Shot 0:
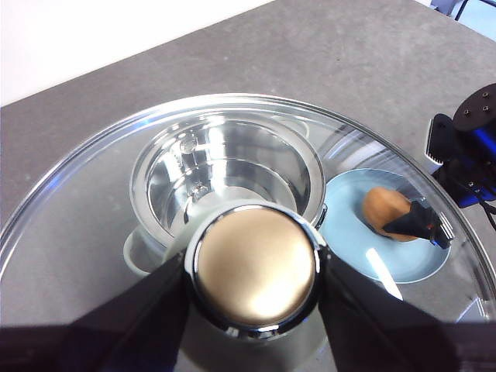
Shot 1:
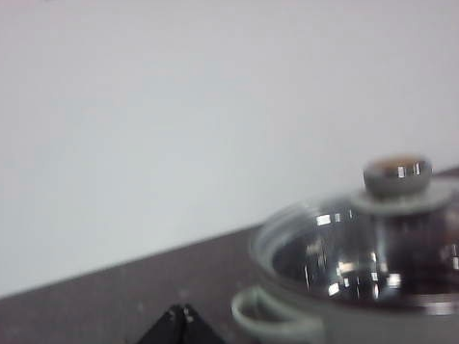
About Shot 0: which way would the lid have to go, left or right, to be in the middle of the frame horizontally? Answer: right
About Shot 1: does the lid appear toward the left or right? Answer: right
